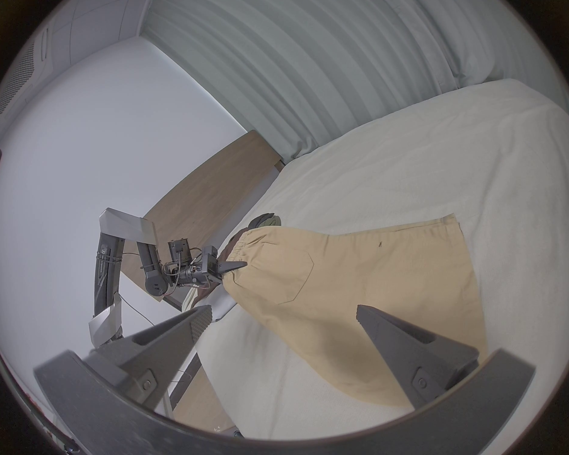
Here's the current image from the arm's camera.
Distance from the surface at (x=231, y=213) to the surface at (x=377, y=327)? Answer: 1123 millimetres
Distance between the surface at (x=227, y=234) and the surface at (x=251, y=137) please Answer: 893 millimetres
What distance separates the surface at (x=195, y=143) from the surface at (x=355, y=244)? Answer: 1312 millimetres
